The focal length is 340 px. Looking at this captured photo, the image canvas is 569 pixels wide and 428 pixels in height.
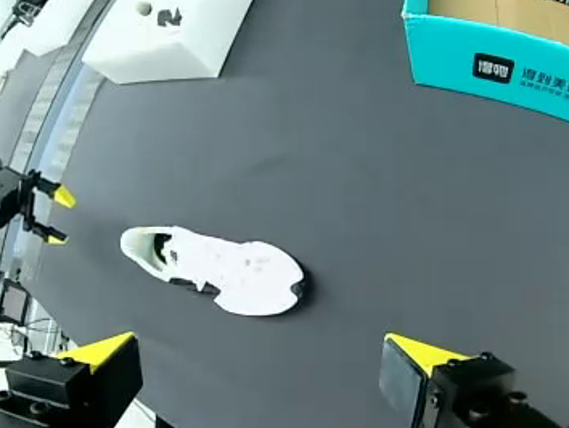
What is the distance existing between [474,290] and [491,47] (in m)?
0.315

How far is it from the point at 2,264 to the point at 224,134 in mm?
1104

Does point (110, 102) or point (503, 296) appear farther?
point (110, 102)

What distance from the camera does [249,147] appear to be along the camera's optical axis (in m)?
0.580

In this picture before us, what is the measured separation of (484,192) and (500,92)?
0.155m

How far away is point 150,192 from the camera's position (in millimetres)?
655

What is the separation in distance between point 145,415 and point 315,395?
146.9 centimetres

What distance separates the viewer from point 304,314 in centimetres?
47.4

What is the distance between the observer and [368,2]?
55.9cm

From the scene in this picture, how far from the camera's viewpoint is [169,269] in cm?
49.5

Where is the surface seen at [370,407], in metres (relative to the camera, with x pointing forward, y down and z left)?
(0.403, 0.267, -0.123)

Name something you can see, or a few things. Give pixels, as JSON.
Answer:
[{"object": "white shoebox", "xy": [174, 23]}]

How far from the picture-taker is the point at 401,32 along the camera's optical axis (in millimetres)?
516

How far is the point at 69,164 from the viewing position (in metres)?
0.827

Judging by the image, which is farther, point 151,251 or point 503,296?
point 151,251

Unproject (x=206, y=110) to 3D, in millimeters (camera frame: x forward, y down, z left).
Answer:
(646, -210, 155)

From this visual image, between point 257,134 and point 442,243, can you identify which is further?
point 257,134

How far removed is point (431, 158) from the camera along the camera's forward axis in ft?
1.490
